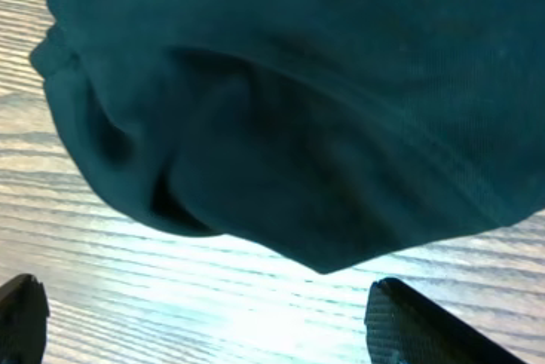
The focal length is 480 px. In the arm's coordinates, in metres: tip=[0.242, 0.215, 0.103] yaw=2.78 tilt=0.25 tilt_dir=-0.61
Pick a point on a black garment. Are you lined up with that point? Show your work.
Black garment: at (360, 55)
Where the gripper would land: (271, 124)
Offset right in the image ≈ 0.031 m
Offset up in the image ≈ 0.027 m
Image right, in the arm's axes = (cos(yaw), sin(yaw)) = (cos(2.78), sin(2.78)) = (-0.935, 0.354)
Image up, in the arm's axes = (-sin(yaw), cos(yaw)) = (-0.354, -0.935)
Move = offset right * image right + offset up * image up = 0.031 * (-0.935, 0.354) + 0.027 * (-0.354, -0.935) = (-0.039, -0.014) m
Target = tip + move = (0.242, 0.215) + (-0.039, -0.014) = (0.203, 0.201) m
Distance to move = sqrt((-0.039)^2 + (-0.014)^2) = 0.041 m
Lined up (within 0.02 m)? 0.041 >= 0.02, so no
